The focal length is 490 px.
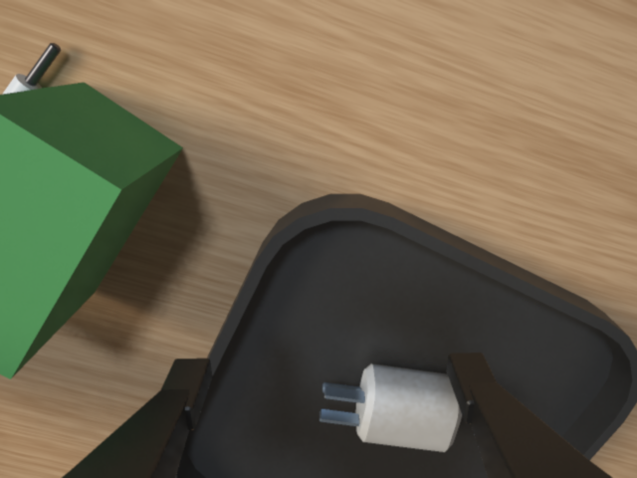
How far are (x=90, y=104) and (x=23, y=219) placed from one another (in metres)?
0.052

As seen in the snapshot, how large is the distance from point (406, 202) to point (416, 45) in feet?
0.200

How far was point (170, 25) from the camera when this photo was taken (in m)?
0.181

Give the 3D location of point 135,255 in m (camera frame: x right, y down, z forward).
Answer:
(-0.079, 0.007, 0.215)

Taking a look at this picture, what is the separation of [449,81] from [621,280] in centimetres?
12.0

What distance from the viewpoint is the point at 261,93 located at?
18.9 centimetres

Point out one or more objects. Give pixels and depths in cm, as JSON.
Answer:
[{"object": "block", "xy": [32, 217], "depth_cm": 14.5}, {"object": "tray", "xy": [396, 320], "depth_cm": 22.0}, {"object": "charger", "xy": [398, 407], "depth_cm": 20.5}]

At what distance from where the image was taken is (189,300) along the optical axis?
8.77 inches

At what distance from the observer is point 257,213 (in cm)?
20.7

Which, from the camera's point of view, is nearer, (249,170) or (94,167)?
(94,167)

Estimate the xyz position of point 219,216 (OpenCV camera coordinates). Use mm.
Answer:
(-41, -9, 208)

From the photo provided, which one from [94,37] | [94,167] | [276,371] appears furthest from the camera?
[276,371]

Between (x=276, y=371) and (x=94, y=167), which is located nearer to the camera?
(x=94, y=167)

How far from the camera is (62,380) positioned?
9.49 inches

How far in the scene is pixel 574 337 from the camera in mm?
221

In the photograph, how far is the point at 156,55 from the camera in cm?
18.5

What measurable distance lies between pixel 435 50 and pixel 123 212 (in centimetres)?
12.5

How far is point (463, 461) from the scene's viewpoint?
25.0 cm
